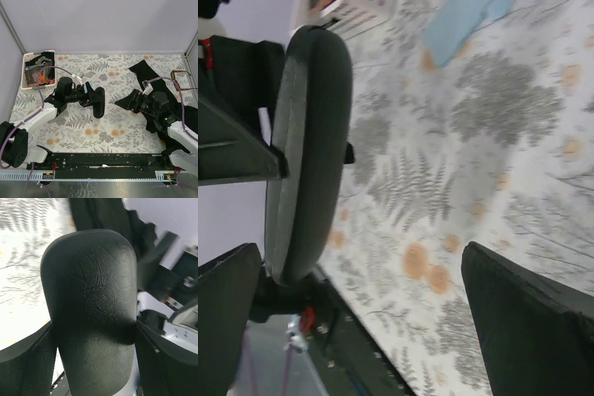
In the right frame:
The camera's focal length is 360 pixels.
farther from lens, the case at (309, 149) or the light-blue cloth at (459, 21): the light-blue cloth
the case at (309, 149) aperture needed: 3.4 centimeters
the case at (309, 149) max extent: 15.0 centimeters
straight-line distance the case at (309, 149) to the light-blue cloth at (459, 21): 28.7 centimeters
